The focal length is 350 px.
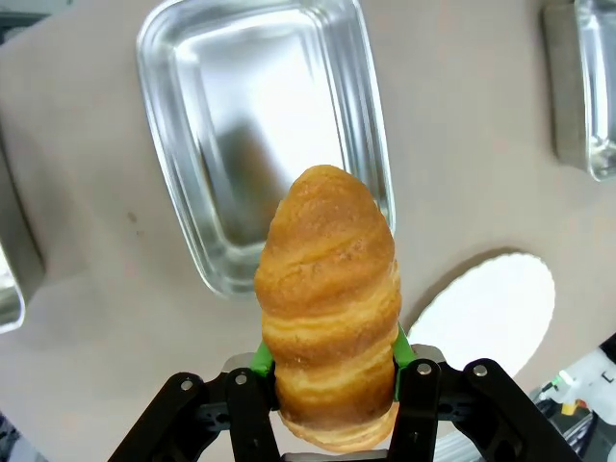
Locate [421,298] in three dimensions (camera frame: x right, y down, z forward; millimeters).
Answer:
(108, 60, 318)

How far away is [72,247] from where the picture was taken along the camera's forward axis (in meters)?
0.236

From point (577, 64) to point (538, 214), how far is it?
0.534 feet

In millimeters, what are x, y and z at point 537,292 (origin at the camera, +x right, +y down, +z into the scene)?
(263, 64, 337)

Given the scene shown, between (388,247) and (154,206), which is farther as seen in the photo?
(154,206)

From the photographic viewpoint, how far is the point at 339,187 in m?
0.107

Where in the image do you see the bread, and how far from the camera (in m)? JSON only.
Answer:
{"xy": [331, 298], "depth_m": 0.105}

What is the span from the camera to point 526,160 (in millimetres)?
286

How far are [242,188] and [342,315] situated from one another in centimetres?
16.1

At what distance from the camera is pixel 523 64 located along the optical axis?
0.249m

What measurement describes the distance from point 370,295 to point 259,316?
0.199 meters

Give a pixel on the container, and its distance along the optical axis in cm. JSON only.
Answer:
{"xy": [251, 124], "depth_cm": 22.8}

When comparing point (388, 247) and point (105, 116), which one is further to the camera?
point (105, 116)

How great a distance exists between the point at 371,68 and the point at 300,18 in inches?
2.77

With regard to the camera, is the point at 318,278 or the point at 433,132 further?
the point at 433,132

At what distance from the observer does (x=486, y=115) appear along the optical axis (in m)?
0.262

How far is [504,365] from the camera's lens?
1.239 feet

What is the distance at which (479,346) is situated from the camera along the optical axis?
352 millimetres

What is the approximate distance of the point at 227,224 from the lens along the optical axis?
252mm
